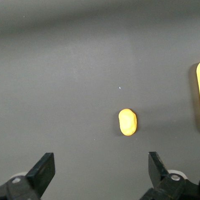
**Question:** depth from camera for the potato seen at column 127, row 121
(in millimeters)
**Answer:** about 543 mm

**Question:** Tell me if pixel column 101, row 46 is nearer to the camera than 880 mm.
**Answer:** yes

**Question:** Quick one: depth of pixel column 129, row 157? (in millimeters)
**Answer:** about 615 mm

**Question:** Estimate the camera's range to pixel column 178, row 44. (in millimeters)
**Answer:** about 535 mm

